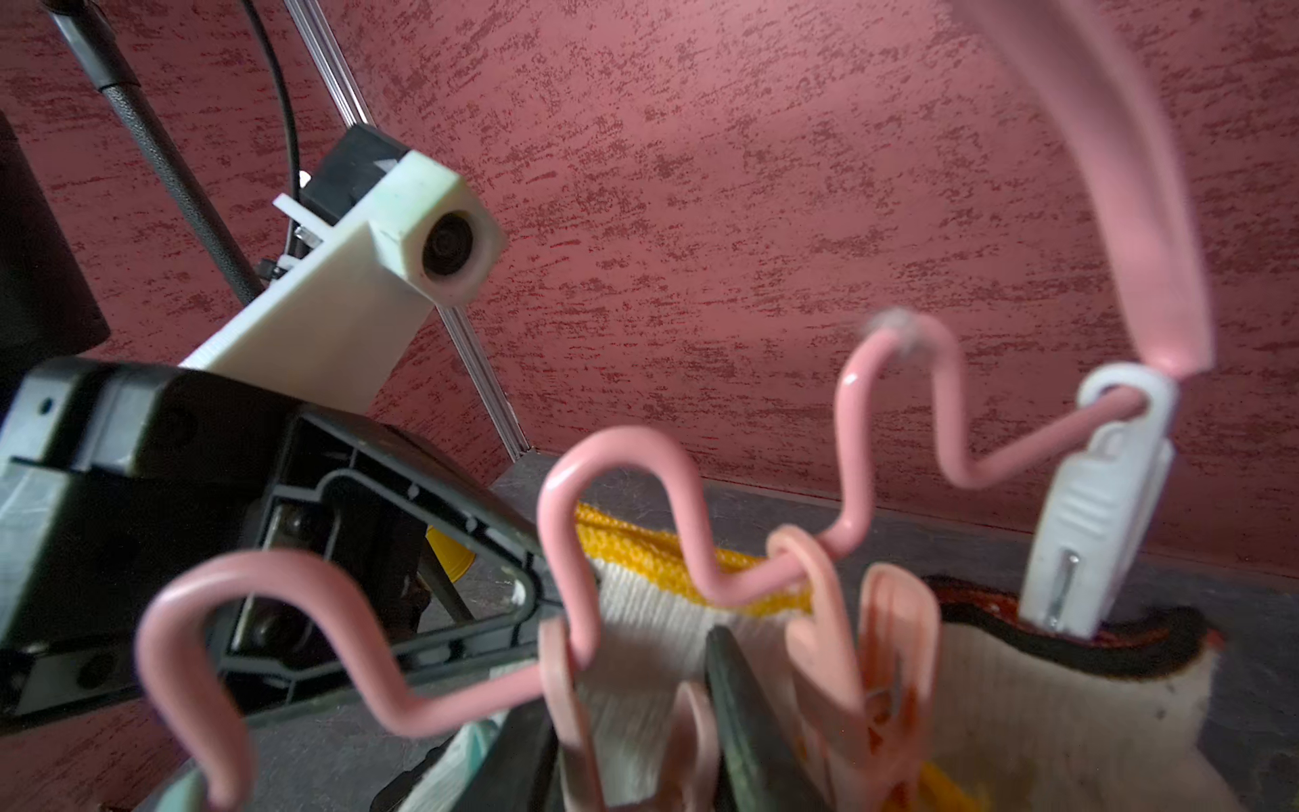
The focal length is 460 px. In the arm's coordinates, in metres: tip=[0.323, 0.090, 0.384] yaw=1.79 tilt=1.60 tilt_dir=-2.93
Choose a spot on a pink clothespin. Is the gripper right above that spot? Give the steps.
Pink clothespin: at (562, 689)
Where the gripper would land: (644, 657)
Offset right in the image ~ -0.010 m
Offset up in the image ~ -0.016 m
Image right, in the arm's axes = (cos(yaw), sin(yaw)) = (cos(1.79), sin(1.79)) = (-0.217, 0.976)
Image up, in the arm's axes = (-sin(yaw), cos(yaw)) = (-0.976, -0.217)
Move = offset right * image right + offset up * image up = -0.010 * (-0.217, 0.976) + (-0.016) * (-0.976, -0.217) = (0.018, -0.006) m
New position = tip + move = (0.323, 0.090) + (0.018, -0.006) = (0.341, 0.084) m
Length of the move = sqrt(0.018**2 + (-0.006)**2) = 0.019 m
Lined up (within 0.02 m)? 0.019 < 0.02, so yes
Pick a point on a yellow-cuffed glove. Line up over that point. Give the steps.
Yellow-cuffed glove: at (653, 604)
Where the gripper would land: (644, 657)
Offset right in the image ~ 0.003 m
Offset up in the image ~ 0.006 m
Image right, in the arm's axes = (cos(yaw), sin(yaw)) = (cos(1.79), sin(1.79)) = (-0.217, 0.976)
Image up, in the arm's axes = (-sin(yaw), cos(yaw)) = (-0.976, -0.217)
Move = offset right * image right + offset up * image up = 0.003 * (-0.217, 0.976) + 0.006 * (-0.976, -0.217) = (-0.007, 0.002) m
New position = tip + move = (0.323, 0.090) + (-0.007, 0.002) = (0.316, 0.092) m
Length of the move = sqrt((-0.007)**2 + 0.002**2) = 0.007 m
Already lined up (within 0.02 m)? 0.007 < 0.02, so yes
